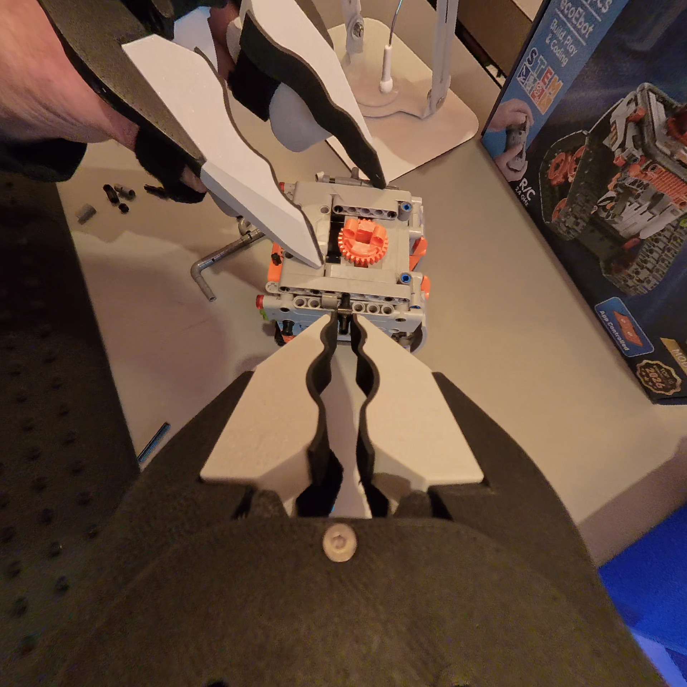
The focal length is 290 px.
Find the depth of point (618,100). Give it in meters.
~0.200 meters
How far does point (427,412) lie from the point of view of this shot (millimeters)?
~79 millimeters
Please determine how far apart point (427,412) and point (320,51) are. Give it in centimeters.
~17.2 centimeters
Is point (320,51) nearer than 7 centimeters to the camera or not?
no
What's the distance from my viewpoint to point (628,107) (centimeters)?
~19.7 centimeters
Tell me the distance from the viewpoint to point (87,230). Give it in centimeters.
~27.2 centimeters
